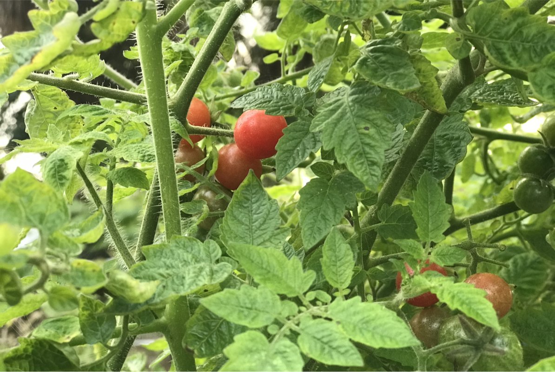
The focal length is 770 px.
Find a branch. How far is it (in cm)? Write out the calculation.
Position in the image: (88, 89)
Opposite edges: (27, 76), (146, 100)
Span in pixels = sqrt((146 - 27)^2 + (100 - 76)^2) = 121 px
Actual span ≈ 6.5 cm
Depth = focal length * actual span / span in pixels = 770 * 6.5 / 121 = 41.4 cm
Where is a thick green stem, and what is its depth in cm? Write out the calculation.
Position in the image: (160, 118)
Opposite edges: (146, 5), (175, 235)
Span in pixels = sqrt((175 - 146)^2 + (235 - 5)^2) = 232 px
Actual span ≈ 11.5 cm
Depth = focal length * actual span / span in pixels = 770 * 11.5 / 232 = 38.2 cm
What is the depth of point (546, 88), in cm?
34.1
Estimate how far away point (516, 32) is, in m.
0.34
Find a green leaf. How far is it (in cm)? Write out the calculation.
Position in the image: (355, 129)
Opposite edges: (341, 88), (375, 189)
Span in pixels = sqrt((375 - 341)^2 + (189 - 88)^2) = 107 px
Actual span ≈ 4.9 cm
Depth = focal length * actual span / span in pixels = 770 * 4.9 / 107 = 35.3 cm
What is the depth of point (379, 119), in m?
0.35
